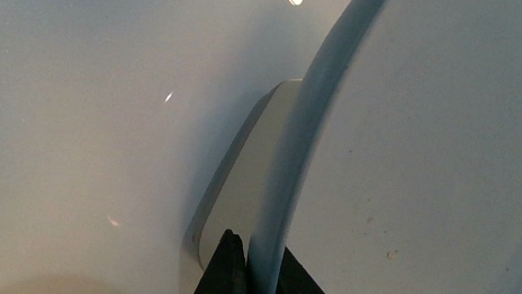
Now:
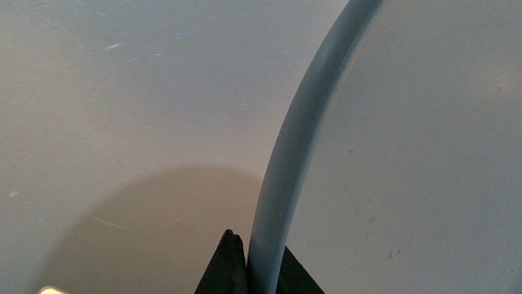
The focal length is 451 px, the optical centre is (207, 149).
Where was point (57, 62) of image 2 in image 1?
out of view
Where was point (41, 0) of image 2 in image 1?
out of view
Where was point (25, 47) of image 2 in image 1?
out of view
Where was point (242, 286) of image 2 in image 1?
on the gripper
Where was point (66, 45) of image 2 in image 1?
out of view
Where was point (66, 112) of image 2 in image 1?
out of view
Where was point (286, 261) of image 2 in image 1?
on the gripper
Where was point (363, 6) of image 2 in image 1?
on the gripper
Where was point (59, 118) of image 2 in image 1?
out of view
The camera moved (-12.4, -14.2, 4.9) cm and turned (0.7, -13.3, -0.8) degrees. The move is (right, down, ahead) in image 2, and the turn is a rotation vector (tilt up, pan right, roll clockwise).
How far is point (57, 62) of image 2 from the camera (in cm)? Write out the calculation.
In image 1: out of view, so can't triangulate
Depth ≈ 24.8 cm
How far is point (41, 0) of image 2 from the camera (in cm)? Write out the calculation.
In image 1: out of view, so can't triangulate
Depth ≈ 24.1 cm
